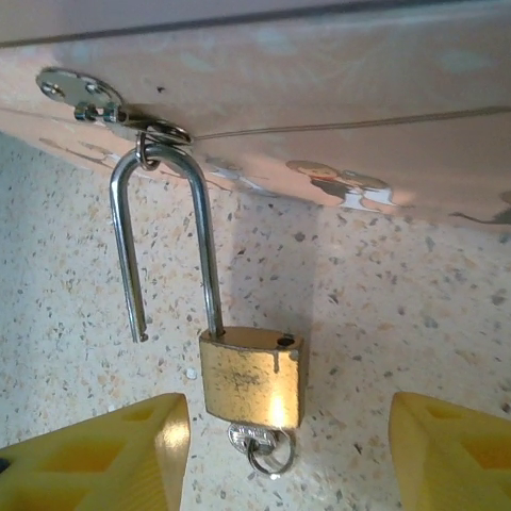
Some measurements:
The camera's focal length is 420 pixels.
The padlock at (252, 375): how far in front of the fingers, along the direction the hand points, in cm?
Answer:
2.0
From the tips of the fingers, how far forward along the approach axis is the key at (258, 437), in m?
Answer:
0.024
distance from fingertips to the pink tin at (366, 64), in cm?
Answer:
7.3
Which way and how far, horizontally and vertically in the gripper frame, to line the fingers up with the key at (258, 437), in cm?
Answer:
0.9 left; 3.5 down
